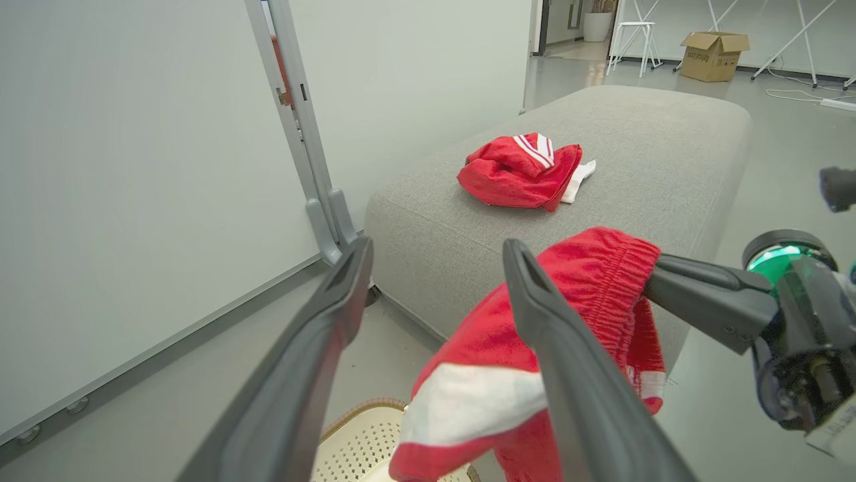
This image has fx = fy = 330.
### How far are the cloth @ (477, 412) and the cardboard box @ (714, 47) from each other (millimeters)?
3527

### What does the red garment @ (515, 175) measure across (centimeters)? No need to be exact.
15

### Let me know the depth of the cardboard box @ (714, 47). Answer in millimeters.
2446

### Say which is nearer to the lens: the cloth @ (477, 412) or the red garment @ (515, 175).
cloth

